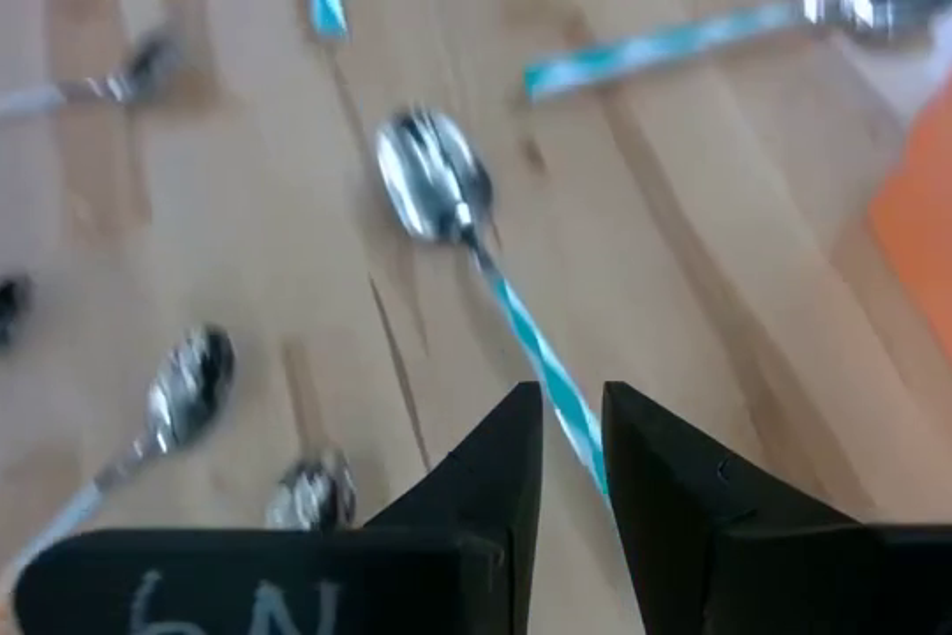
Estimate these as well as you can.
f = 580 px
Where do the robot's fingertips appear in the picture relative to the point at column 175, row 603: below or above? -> above
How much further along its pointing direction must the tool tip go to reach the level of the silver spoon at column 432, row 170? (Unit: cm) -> 13.8cm
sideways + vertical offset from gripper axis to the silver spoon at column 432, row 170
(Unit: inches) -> left by 1.9in, up by 1.1in
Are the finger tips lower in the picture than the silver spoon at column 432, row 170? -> yes
